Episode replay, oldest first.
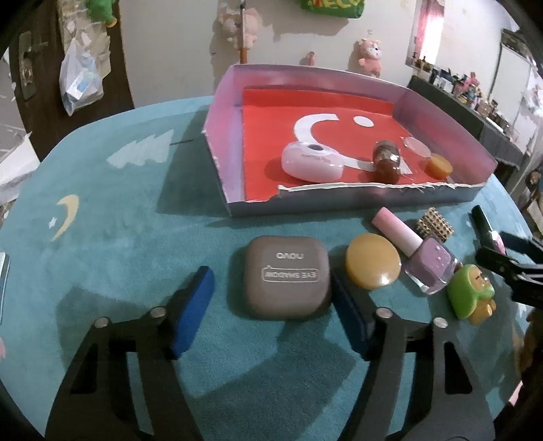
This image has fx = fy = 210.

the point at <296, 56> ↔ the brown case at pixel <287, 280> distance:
48.8 inches
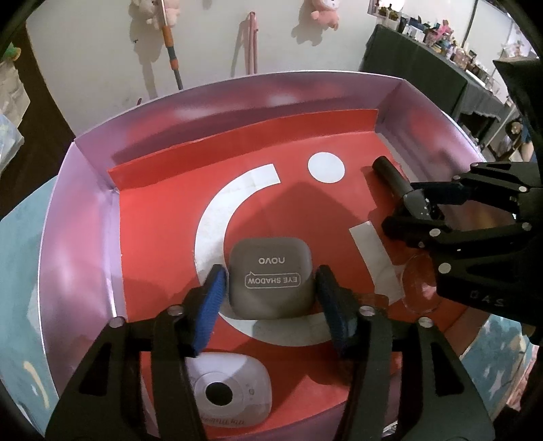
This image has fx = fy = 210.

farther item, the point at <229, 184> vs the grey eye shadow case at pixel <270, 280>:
the point at <229, 184>
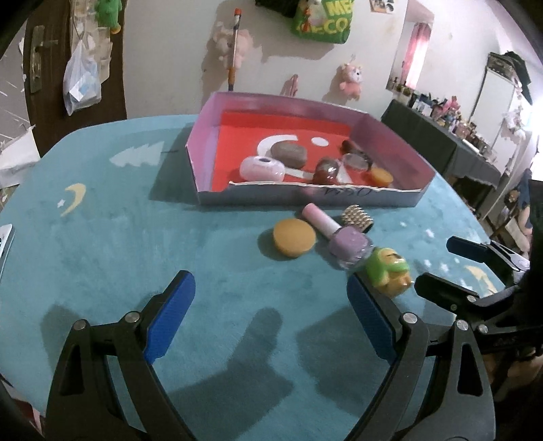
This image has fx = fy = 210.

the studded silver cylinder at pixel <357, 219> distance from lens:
7.9 inches
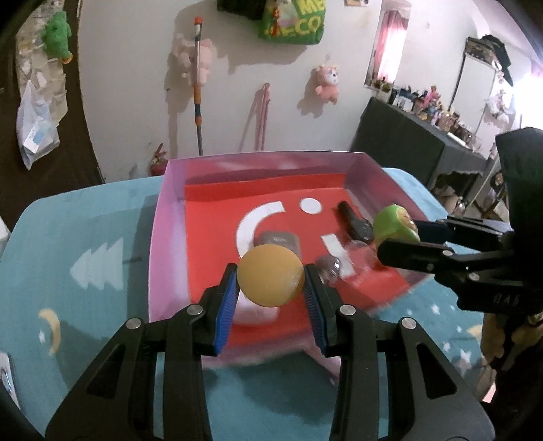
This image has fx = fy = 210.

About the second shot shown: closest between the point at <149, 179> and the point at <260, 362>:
the point at <260, 362>
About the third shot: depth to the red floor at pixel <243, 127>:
13.9 inches
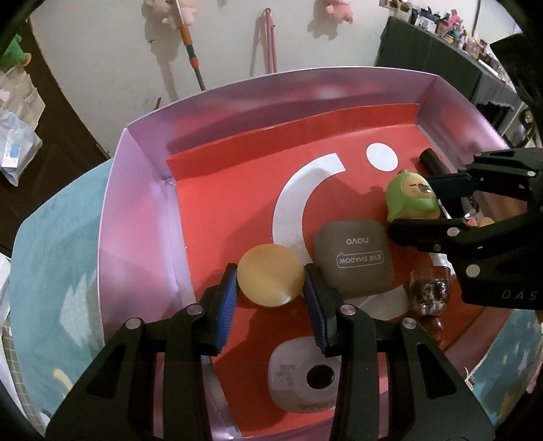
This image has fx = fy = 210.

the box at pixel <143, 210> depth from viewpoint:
4.7 inches
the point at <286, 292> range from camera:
4.2 inches
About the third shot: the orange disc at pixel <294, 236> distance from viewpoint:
7.1 inches
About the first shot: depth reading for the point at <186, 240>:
5.4 inches
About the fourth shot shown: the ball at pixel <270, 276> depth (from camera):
4.3 inches
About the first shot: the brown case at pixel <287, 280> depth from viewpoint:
4.1 inches
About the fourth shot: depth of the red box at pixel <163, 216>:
7.6 inches
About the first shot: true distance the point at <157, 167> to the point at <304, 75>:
9.4 inches
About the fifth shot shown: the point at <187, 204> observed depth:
6.1 inches
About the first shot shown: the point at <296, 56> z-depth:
36.0 inches
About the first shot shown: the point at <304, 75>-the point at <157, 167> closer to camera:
the point at <157, 167>
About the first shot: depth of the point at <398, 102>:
11.3 inches
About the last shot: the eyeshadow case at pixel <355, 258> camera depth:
4.4 inches
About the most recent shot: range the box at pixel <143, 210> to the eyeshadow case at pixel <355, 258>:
5.3 inches
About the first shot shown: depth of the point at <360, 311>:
2.9 inches
